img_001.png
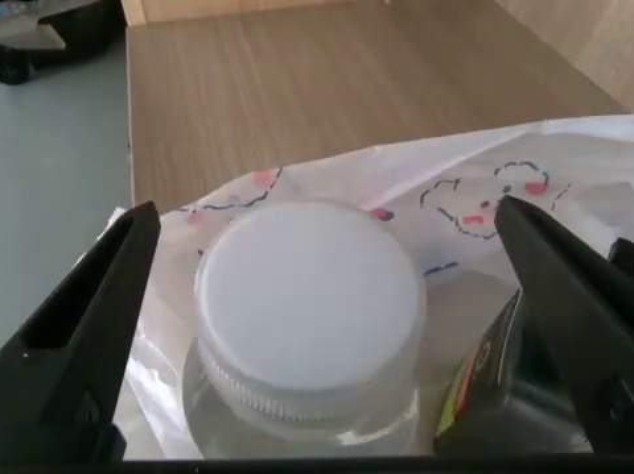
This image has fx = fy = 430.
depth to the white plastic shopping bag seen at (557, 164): 0.245 m
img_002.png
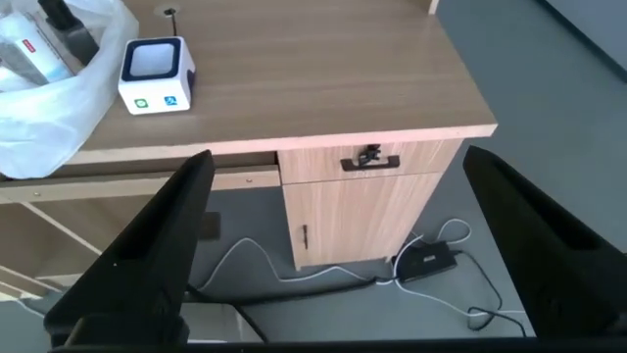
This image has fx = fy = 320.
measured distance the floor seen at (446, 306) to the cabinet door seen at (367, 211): 0.540 m
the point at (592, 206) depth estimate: 1.362 m
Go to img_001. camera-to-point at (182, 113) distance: 0.415 m
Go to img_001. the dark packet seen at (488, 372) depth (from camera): 0.182 m
